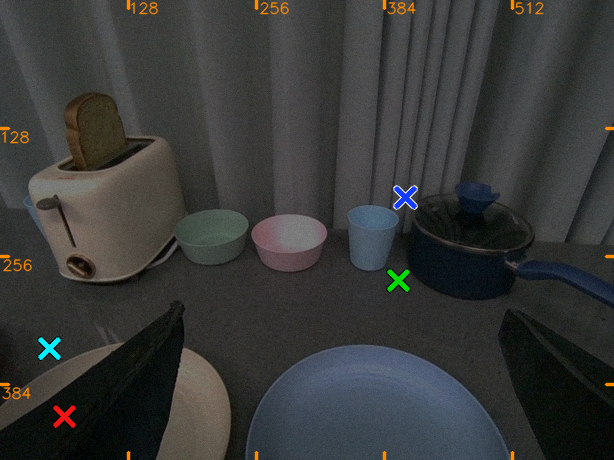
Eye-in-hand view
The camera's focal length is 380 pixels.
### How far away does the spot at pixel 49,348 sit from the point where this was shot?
45.3 centimetres

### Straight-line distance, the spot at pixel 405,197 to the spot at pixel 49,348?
55.6 centimetres

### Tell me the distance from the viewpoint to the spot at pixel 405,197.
65.6 centimetres

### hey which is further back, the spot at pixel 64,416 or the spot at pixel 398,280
the spot at pixel 398,280

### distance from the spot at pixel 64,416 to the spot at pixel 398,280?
54.0 centimetres

